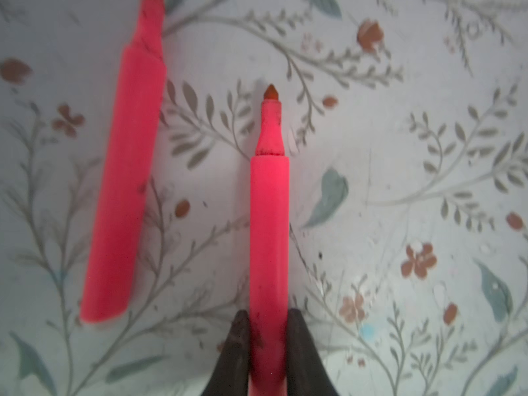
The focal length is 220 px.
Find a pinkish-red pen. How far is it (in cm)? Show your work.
Pixel: (269, 219)
Edges: (249, 240), (288, 240)
Size in pixels = 288 - 249 = 39 px
True size ≈ 1.5 cm
Depth = focal length × true size / size in pixels = 220 × 1.5 / 39 = 8.5 cm
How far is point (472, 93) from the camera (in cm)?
9.6
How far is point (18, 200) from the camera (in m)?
0.090
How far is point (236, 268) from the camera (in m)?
0.097
